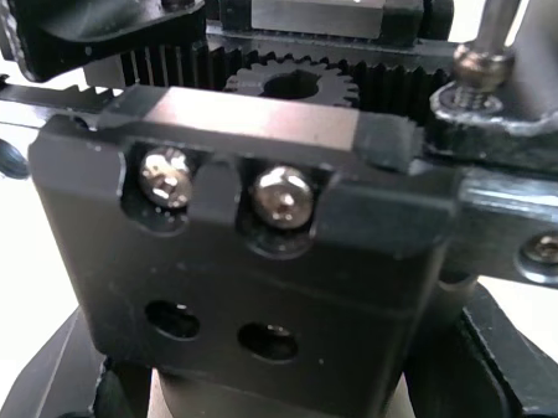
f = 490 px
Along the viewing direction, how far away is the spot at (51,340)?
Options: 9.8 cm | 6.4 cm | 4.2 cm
6.4 cm
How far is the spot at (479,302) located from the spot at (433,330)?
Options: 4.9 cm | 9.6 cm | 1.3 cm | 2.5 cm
1.3 cm
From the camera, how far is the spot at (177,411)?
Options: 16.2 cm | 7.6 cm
7.6 cm
